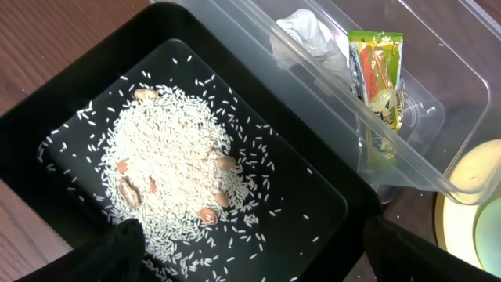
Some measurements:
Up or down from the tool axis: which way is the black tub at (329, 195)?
Down.
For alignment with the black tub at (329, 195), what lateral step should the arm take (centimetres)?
Right by 7.5 centimeters.
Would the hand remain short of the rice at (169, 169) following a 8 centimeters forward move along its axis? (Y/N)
Y.
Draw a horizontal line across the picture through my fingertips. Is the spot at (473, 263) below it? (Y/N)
Y.
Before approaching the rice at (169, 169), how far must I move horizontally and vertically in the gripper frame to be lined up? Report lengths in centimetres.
Left by 7.3 centimeters and down by 4.8 centimeters.
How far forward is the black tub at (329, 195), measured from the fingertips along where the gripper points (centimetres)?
~12.9 centimeters.
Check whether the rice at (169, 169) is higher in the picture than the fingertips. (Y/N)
Y.
